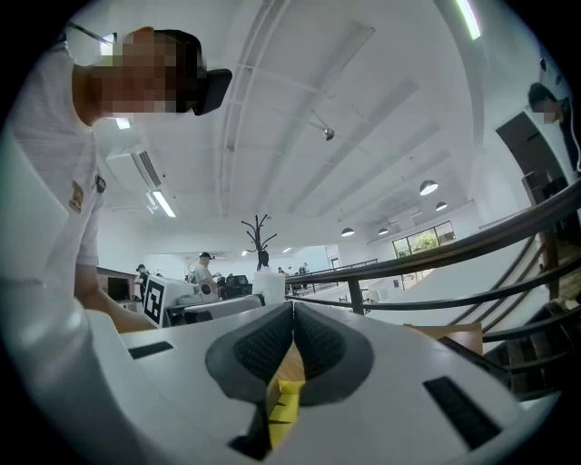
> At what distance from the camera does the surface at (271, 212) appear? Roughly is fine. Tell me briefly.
Roughly 6.0 m.
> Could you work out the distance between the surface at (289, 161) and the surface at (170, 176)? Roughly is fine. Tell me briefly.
Looks like 3.3 m.
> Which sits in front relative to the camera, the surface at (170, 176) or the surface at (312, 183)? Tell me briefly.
The surface at (170, 176), I think.
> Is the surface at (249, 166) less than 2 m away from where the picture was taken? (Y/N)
N
